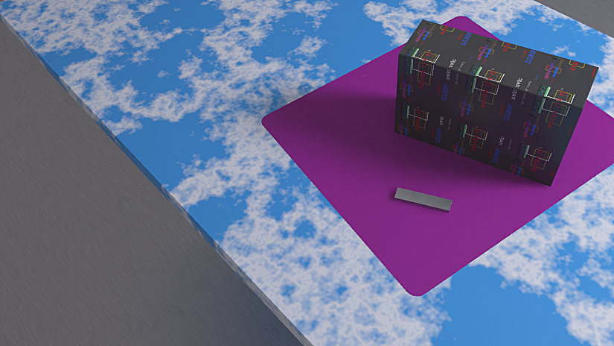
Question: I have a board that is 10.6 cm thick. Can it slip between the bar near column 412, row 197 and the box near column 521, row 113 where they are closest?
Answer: no

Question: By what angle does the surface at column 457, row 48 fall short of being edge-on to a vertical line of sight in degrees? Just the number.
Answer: 90

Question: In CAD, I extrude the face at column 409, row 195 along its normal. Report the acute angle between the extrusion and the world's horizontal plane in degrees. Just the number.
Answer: 90

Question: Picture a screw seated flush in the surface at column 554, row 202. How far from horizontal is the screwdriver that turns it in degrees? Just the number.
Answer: 87

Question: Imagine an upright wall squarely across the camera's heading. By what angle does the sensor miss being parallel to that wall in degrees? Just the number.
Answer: 51

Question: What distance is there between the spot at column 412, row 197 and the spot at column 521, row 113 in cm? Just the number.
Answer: 15.8

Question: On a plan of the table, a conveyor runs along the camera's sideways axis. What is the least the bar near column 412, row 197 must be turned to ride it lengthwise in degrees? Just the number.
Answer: 20

